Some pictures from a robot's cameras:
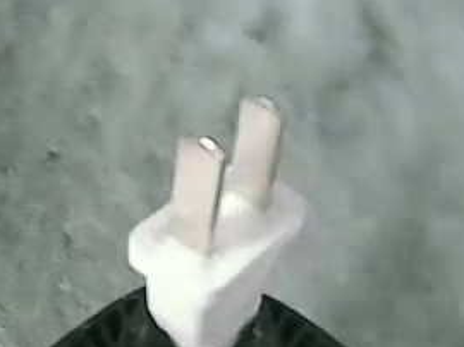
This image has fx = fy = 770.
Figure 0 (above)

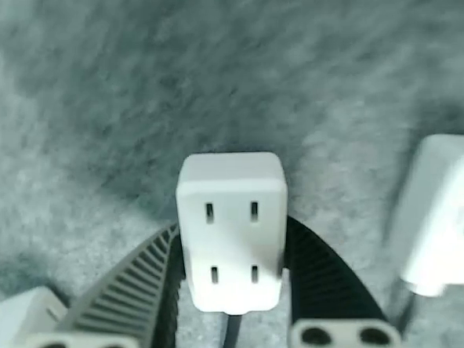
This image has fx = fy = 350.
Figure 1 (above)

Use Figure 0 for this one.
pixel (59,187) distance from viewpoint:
0.183 m
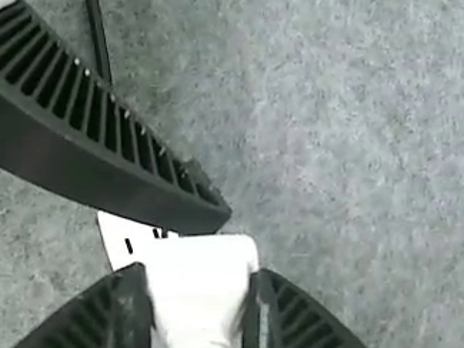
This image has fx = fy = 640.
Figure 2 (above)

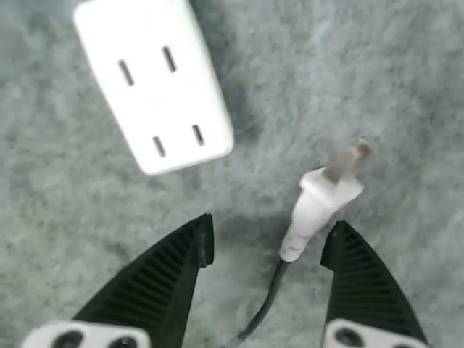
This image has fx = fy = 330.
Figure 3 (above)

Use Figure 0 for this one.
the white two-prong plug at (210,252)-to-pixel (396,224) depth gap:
0.029 m
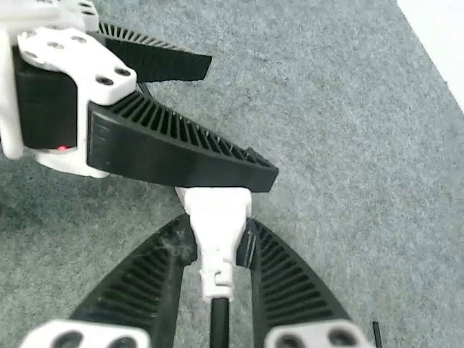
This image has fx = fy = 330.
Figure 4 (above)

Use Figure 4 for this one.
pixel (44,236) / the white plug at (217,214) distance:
0.189 m
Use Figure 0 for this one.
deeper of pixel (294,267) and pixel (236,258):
pixel (294,267)
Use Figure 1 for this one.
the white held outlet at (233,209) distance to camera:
0.099 m
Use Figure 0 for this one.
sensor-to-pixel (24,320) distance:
0.208 m
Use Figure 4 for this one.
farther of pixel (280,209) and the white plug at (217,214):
pixel (280,209)
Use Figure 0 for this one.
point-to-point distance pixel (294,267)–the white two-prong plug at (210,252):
0.048 m
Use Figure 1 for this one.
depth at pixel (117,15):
0.096 m
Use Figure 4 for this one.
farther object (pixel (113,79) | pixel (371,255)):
pixel (371,255)
